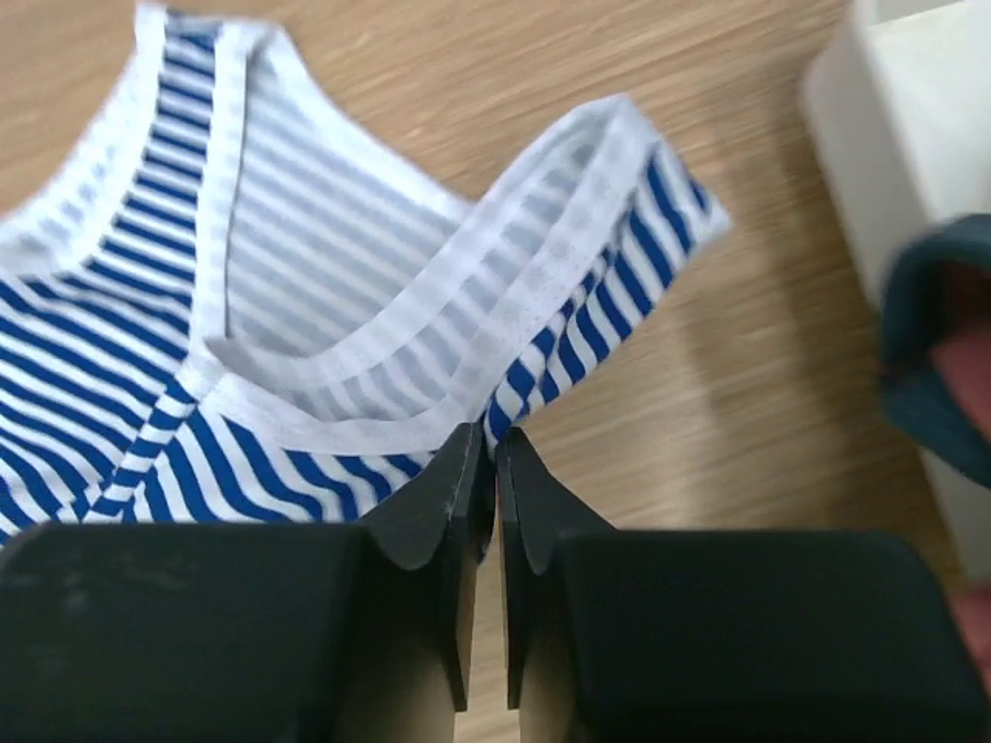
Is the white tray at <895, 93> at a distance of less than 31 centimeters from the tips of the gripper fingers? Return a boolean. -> true
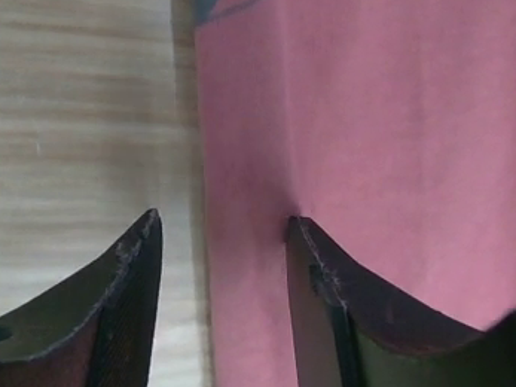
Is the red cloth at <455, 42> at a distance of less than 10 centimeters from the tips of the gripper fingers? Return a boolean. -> true
